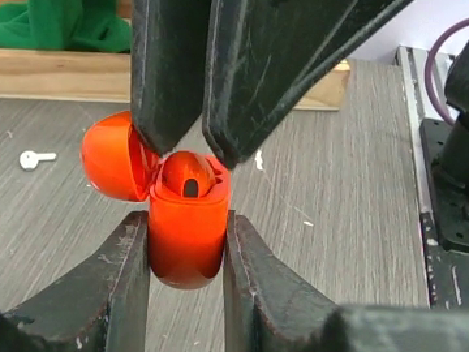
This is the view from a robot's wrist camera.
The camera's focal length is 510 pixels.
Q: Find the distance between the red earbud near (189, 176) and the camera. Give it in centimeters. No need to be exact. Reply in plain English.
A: The distance between the lens and the red earbud near (189, 176) is 13 centimeters.
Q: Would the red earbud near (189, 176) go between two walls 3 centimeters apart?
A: yes
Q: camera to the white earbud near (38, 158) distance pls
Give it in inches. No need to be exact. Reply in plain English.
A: The depth of the white earbud near (38, 158) is 19 inches.
